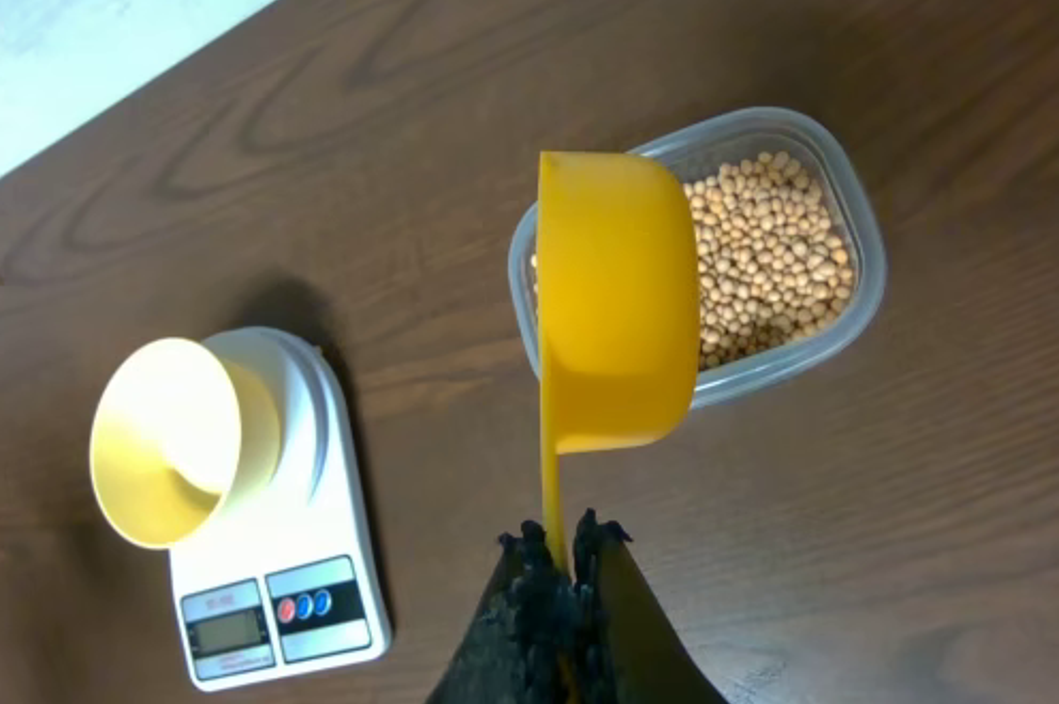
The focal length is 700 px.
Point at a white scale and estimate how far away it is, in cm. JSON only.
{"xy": [282, 615], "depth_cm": 42.1}
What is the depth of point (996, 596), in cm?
30.2
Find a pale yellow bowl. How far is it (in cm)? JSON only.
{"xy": [188, 421], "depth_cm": 44.0}
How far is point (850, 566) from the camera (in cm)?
32.6
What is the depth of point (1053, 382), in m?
0.307
